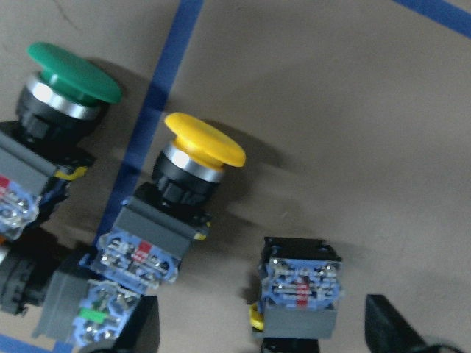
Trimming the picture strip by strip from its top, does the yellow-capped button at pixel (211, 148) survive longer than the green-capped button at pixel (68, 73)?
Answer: Yes.
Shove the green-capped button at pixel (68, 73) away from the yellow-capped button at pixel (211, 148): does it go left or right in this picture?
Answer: Left.
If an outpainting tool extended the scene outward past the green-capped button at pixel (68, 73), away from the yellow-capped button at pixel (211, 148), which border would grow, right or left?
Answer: Left.
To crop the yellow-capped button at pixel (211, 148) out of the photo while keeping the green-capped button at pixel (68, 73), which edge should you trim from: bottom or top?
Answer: Bottom.
